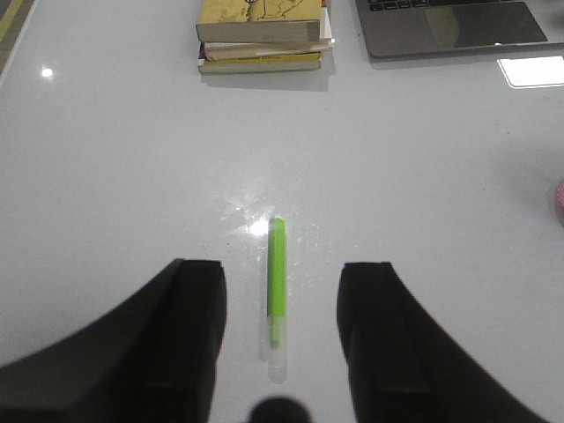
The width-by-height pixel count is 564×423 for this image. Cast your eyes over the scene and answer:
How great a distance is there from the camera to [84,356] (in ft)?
0.24

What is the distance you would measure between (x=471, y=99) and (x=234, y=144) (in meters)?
0.28

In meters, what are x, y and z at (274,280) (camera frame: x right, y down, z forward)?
(-0.007, 0.077, 0.375)

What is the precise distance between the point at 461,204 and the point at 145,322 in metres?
0.40

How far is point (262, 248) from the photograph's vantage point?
1.334ft

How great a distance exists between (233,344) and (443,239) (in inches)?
8.34

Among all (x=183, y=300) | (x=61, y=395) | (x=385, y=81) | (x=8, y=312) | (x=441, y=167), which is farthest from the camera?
(x=385, y=81)

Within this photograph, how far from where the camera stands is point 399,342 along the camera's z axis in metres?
0.08

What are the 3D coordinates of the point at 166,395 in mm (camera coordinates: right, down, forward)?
(-21, 36, 78)

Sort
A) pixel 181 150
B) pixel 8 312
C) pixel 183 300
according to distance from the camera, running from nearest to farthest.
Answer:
pixel 183 300, pixel 8 312, pixel 181 150

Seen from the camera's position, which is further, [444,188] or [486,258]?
[444,188]

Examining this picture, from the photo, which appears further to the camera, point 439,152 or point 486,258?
point 439,152

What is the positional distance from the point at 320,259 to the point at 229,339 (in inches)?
4.17

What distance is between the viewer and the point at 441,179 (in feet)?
1.45

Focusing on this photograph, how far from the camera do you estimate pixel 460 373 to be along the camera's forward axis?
7.4cm

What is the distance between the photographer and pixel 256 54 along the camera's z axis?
532 millimetres

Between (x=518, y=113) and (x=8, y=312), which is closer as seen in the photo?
(x=8, y=312)

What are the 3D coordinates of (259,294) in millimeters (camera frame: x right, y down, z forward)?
(-21, 91, 381)

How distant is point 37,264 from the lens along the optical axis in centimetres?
40.8

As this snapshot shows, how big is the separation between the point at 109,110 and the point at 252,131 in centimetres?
17.8

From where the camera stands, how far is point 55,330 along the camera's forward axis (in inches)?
14.65

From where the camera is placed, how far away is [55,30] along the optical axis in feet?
2.03

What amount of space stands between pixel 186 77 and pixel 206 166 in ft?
0.49
